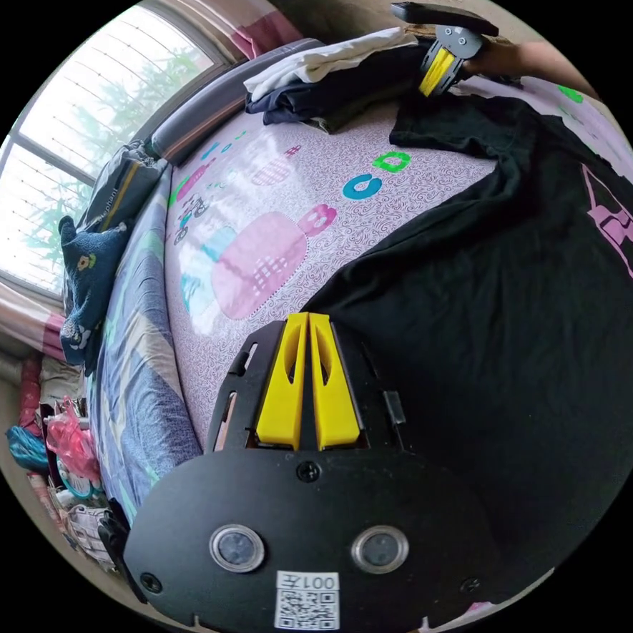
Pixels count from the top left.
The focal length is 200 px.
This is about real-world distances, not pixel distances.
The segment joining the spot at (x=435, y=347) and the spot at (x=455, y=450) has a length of 9 centimetres.
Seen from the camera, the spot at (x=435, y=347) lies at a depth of 14 centimetres.
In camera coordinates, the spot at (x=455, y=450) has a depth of 11 centimetres.
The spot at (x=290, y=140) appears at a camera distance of 31 centimetres.
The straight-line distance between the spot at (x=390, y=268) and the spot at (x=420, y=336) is 6 centimetres.
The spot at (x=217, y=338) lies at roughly 25 centimetres from the camera.
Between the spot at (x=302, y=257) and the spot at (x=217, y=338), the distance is 15 centimetres.
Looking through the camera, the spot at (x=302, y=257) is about 22 centimetres away.
